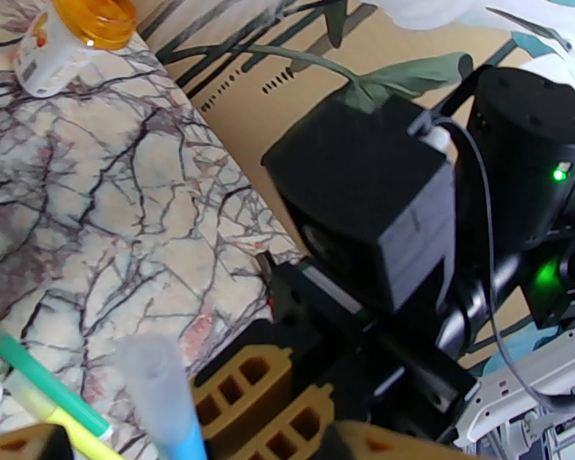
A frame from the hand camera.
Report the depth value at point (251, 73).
71.4 centimeters

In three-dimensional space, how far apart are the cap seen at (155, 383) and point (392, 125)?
8.6 centimeters

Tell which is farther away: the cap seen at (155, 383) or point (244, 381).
Point (244, 381)

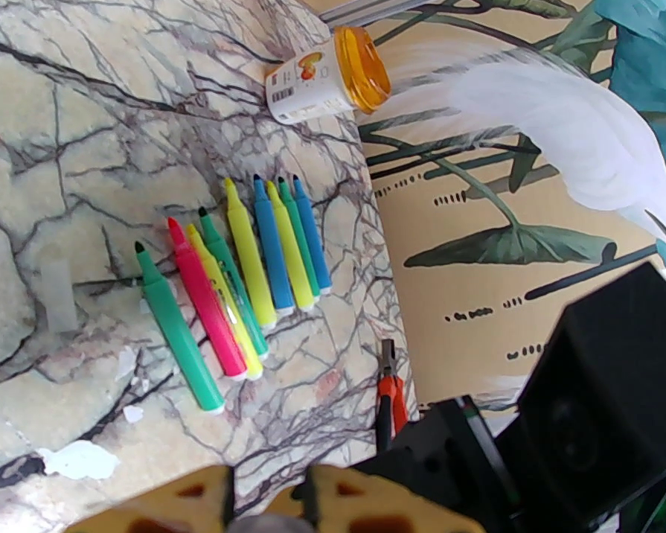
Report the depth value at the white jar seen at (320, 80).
45.3 centimeters

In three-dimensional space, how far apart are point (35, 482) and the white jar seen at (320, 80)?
40.9 centimeters

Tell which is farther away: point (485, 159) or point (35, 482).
Point (485, 159)

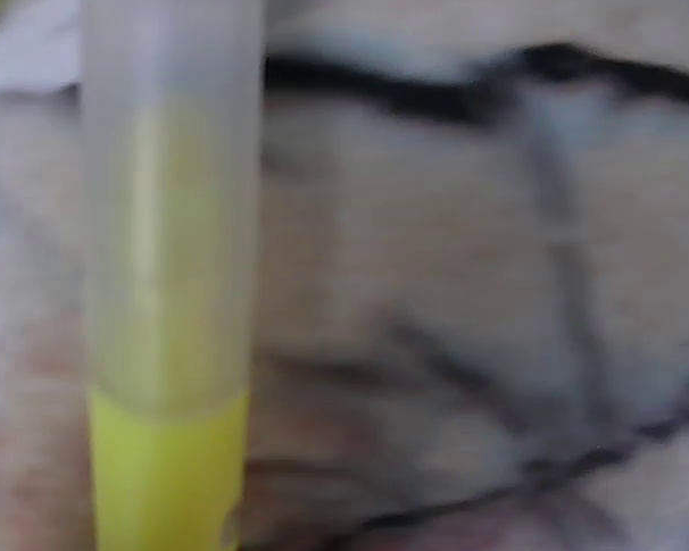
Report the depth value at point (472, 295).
8.4 centimeters

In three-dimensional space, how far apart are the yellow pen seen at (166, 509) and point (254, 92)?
3.9 centimeters

